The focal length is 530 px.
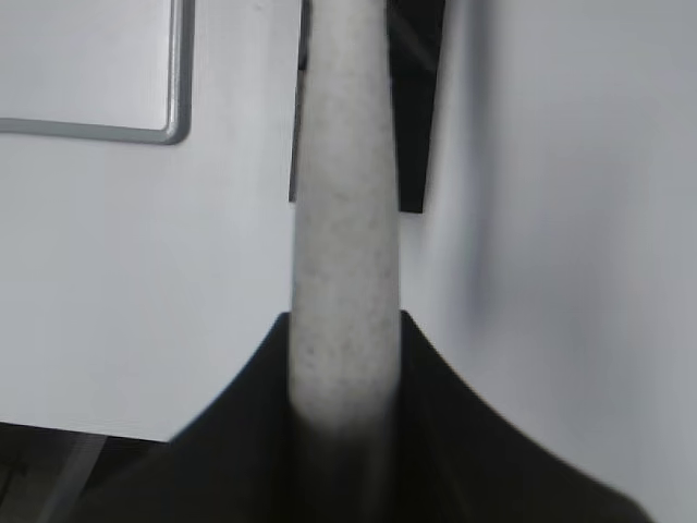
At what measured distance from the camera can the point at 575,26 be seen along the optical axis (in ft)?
0.959

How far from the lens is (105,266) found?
33.0 cm

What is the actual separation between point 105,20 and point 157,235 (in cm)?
12.5

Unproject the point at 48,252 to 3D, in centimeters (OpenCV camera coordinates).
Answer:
(-18.6, 0.7, 33.1)

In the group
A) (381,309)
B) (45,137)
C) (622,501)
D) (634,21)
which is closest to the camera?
(622,501)

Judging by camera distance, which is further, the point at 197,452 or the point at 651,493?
the point at 651,493

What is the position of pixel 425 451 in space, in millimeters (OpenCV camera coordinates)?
(10, 27, 70)

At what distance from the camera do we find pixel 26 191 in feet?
1.070

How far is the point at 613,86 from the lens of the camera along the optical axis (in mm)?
295

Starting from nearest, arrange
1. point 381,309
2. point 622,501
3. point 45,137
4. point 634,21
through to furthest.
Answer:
point 622,501
point 381,309
point 634,21
point 45,137

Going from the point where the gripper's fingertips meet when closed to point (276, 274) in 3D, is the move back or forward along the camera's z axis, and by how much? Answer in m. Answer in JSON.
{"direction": "forward", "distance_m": 0.203}

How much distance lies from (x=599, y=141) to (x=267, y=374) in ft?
0.892

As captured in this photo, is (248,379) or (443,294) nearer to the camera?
(248,379)

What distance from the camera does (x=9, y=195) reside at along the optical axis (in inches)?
12.88

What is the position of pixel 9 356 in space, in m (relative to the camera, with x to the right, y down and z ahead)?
(-0.218, 0.074, 0.343)

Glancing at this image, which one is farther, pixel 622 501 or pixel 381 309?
pixel 381 309

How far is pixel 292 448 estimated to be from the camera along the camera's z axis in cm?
8.7

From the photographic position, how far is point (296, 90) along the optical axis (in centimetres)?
30.8

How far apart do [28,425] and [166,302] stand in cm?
12.7

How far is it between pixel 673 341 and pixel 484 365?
0.109 metres

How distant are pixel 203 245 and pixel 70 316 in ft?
0.320

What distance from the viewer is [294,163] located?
12.42 inches

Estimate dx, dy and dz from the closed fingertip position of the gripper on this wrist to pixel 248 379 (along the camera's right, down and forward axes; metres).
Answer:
(-0.015, -0.003, -0.034)

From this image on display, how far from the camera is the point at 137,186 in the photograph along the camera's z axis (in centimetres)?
32.1

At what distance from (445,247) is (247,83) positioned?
0.149 m

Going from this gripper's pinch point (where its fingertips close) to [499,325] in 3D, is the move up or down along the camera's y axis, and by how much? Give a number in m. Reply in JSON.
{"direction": "down", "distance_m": 0.025}

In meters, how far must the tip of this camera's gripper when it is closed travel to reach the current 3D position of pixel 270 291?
0.210
